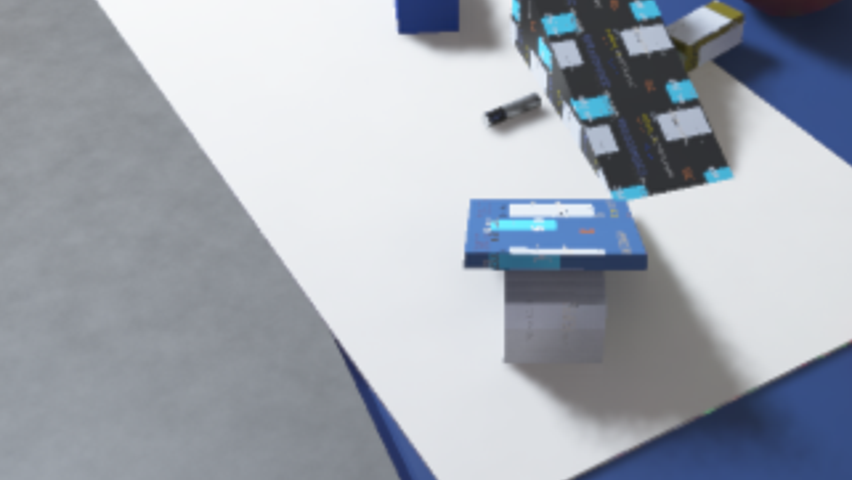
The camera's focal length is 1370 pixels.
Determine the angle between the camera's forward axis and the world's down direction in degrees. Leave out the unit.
49
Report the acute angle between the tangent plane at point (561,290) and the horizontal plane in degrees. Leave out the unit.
1
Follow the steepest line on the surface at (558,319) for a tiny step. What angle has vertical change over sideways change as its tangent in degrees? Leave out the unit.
90
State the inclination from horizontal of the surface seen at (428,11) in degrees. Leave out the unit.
90
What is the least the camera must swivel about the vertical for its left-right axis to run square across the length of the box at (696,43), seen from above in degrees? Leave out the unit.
51
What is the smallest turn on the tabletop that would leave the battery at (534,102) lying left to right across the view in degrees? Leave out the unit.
33
